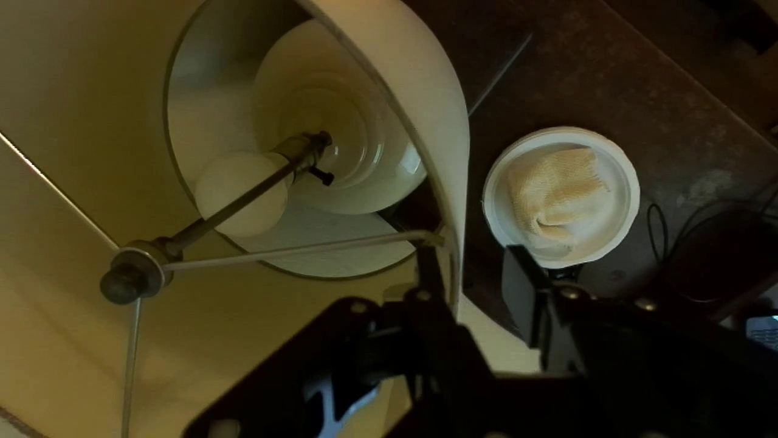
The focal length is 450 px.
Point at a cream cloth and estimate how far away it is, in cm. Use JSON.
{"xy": [560, 193], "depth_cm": 75.1}
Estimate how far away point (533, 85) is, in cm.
73.7
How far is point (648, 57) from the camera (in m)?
0.688
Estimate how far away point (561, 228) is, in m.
0.780
